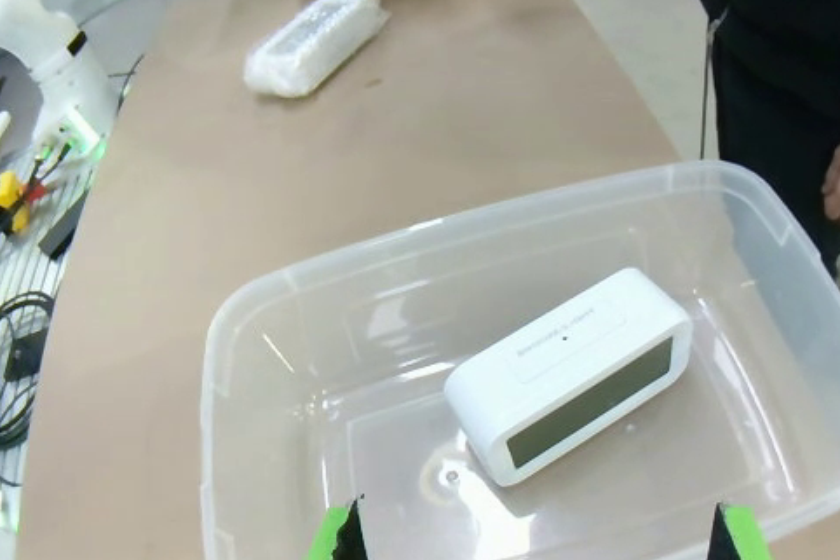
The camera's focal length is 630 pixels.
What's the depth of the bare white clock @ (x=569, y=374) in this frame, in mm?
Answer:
approx. 319 mm
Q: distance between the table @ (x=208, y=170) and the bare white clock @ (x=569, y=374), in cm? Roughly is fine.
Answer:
approx. 46 cm
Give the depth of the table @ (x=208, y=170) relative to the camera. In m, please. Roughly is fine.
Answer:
approx. 0.58 m
